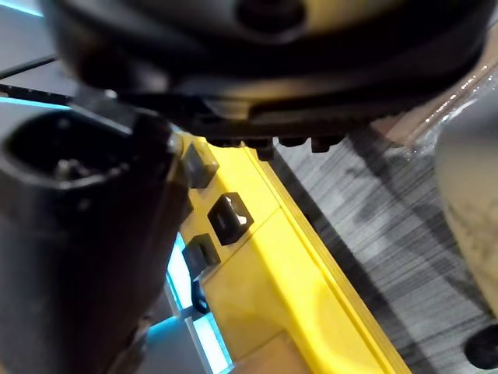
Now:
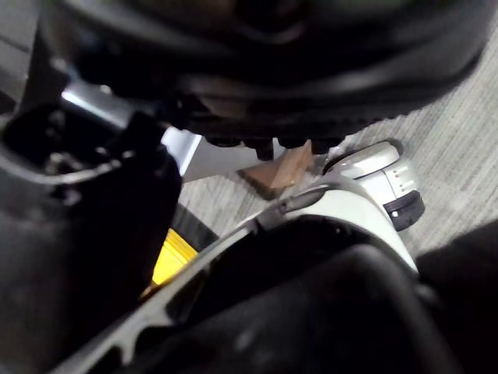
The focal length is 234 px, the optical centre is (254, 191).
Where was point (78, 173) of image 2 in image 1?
moved
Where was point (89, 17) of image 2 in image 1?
on the gripper
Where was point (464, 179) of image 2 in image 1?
out of view
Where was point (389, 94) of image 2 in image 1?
on the gripper
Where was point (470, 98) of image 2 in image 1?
out of view
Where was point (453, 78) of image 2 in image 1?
on the gripper
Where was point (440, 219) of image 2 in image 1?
out of view
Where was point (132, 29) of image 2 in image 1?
on the gripper
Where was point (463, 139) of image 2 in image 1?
out of view
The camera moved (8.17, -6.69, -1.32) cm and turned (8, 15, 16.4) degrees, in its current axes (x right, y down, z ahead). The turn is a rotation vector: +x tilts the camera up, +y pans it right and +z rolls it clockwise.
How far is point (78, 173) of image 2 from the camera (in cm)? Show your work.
Same point in image 1: it moved, so can't triangulate
Estimated depth ≈ 4.7 cm
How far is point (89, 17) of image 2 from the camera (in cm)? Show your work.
Same point in image 1: it moves with the camera, so can't triangulate
Estimated depth ≈ 4.1 cm
